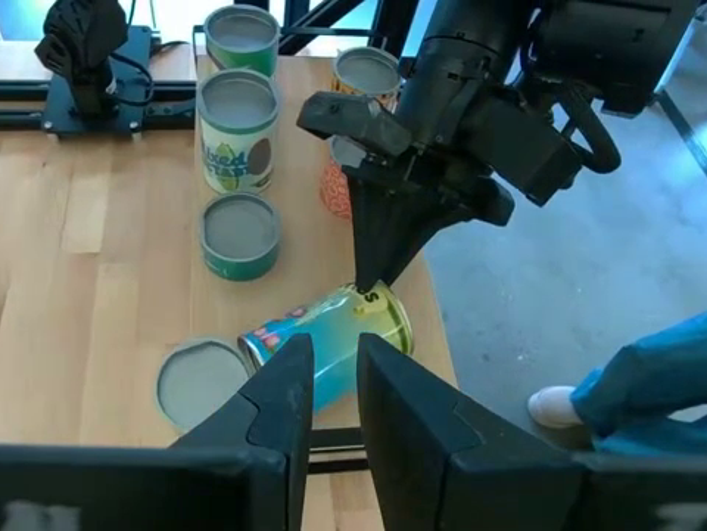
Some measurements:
The breadth of the short green tin at column 239, row 219 is about 6 cm.
